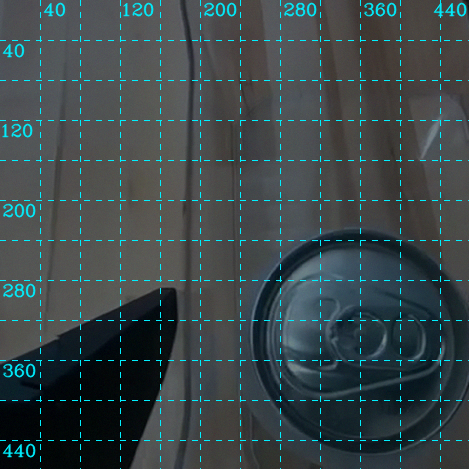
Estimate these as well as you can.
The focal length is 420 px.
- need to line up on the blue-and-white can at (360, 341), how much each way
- right 0.009 meters, then down 0.006 meters
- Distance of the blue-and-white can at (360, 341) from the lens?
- 0.108 meters
